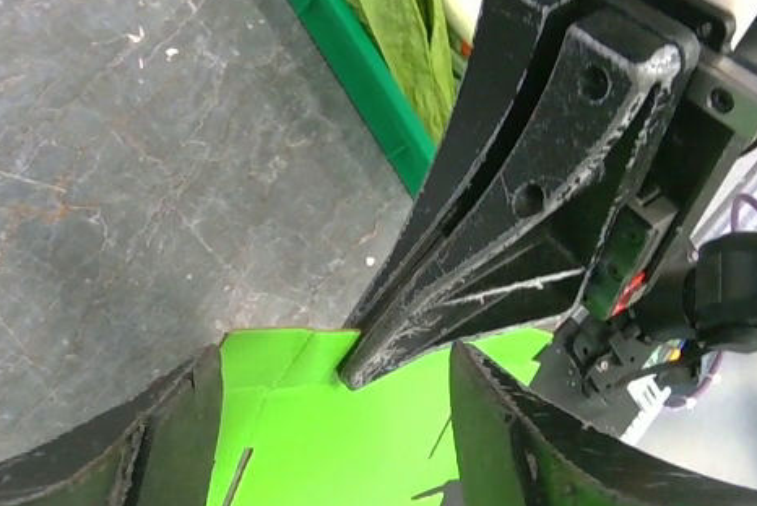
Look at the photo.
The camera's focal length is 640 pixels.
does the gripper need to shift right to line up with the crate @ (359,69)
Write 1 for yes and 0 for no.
1

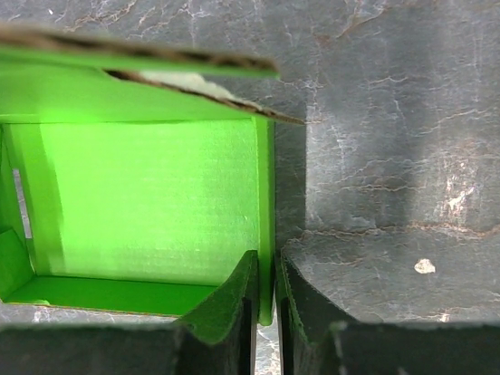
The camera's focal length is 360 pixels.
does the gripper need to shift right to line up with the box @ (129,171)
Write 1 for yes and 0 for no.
0

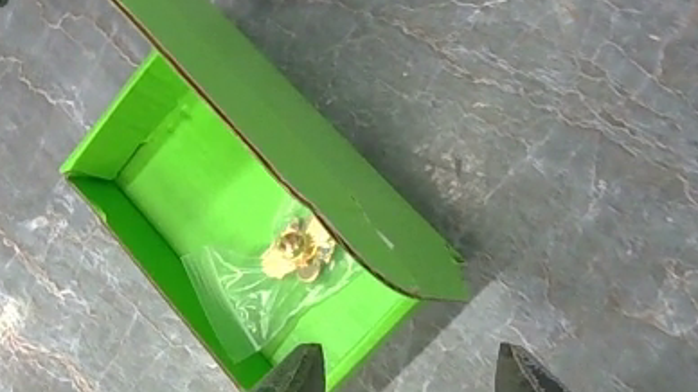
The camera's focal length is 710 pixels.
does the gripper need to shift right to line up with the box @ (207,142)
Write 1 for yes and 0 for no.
0

